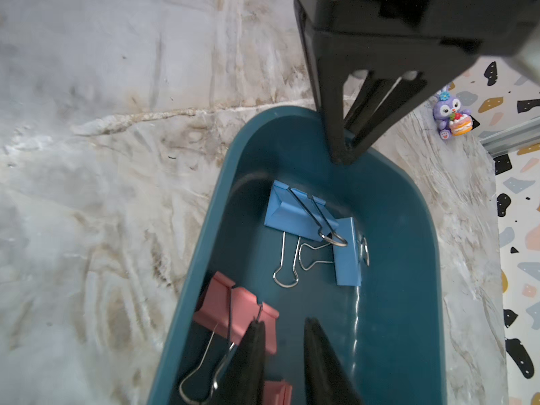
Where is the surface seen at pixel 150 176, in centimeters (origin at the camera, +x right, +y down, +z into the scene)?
(-7.3, -1.5, 14.5)

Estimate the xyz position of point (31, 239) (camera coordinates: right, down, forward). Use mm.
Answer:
(-113, 16, 116)

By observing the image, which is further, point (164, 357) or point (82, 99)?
point (82, 99)

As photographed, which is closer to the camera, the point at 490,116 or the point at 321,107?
the point at 321,107

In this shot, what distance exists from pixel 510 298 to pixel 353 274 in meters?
0.394

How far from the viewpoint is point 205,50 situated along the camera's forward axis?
0.180 metres

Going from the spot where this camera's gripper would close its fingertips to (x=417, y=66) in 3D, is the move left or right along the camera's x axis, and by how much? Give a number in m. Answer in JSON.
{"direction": "right", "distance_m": 0.049}

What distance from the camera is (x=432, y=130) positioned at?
0.337 metres

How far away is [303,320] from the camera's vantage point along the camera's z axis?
0.551 feet

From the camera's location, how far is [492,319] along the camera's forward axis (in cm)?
30.9

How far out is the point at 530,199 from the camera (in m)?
0.387

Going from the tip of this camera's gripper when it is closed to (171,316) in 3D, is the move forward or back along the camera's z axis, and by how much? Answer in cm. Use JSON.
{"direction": "forward", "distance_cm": 4.0}

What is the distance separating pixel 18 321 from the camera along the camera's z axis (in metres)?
0.109

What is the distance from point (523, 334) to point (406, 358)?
35.6 centimetres

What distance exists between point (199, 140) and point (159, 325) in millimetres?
110

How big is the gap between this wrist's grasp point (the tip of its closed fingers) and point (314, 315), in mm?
88

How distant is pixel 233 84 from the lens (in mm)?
186

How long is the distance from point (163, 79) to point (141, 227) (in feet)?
0.313

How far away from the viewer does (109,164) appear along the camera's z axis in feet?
0.448

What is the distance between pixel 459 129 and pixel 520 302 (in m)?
0.284

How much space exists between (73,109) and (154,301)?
109mm

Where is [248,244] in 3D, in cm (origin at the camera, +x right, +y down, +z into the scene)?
(-1.4, 2.8, 16.0)

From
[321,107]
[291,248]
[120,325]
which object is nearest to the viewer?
[321,107]

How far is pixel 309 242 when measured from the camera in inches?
7.24

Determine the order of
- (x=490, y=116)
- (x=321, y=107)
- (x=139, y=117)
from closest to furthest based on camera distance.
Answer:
(x=321, y=107) → (x=139, y=117) → (x=490, y=116)

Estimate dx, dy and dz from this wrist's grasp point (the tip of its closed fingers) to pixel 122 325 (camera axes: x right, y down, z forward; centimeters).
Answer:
(-8.4, 1.0, 2.9)

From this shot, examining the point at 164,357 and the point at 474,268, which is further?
the point at 474,268
